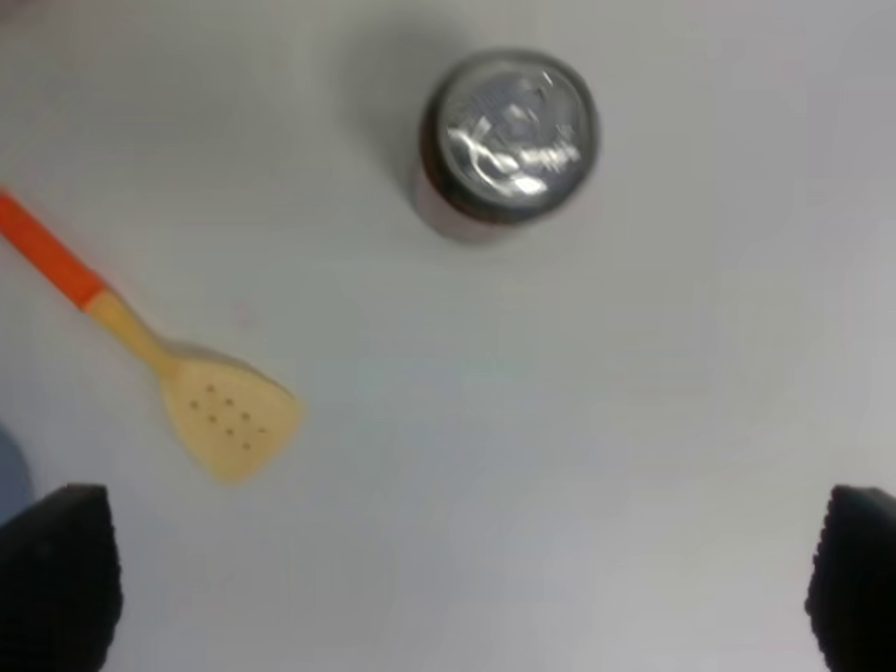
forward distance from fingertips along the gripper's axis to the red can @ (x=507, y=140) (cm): 18.8
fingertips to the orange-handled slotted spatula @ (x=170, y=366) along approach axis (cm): 25.0
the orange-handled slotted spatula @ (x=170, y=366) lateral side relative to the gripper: left
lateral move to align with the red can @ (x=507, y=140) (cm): right: 2.2
